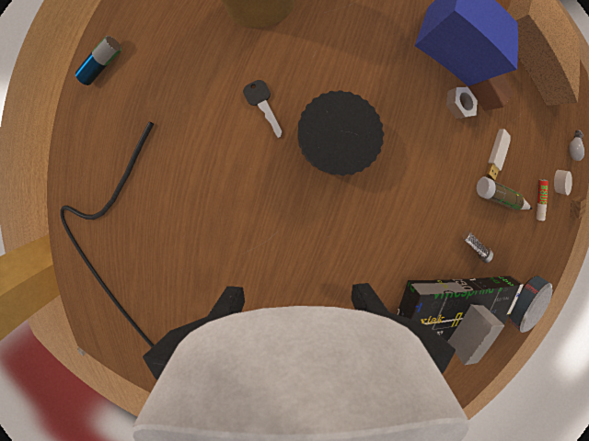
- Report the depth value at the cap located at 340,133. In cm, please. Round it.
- It's roughly 12 cm from the lens.
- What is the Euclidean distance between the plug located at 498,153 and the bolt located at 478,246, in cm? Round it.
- Just about 9 cm.
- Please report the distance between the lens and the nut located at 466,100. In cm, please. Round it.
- 13 cm from the camera.
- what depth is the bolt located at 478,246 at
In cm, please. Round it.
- Approximately 16 cm.
